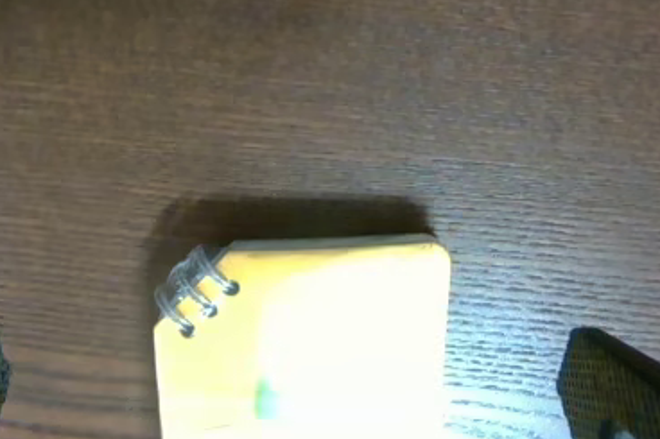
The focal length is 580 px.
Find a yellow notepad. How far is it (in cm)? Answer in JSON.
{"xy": [300, 328], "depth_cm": 15.5}
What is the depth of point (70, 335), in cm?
17.0
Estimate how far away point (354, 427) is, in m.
0.16
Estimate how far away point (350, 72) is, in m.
0.16
